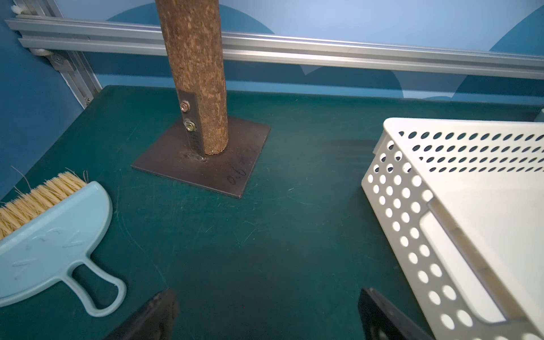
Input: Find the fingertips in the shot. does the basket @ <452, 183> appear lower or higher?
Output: higher
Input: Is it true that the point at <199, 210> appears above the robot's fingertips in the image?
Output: yes
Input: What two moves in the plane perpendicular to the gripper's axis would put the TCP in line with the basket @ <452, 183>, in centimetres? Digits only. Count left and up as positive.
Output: (-24.1, -2.4)
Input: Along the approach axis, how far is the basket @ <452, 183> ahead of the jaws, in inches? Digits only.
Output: 6.3
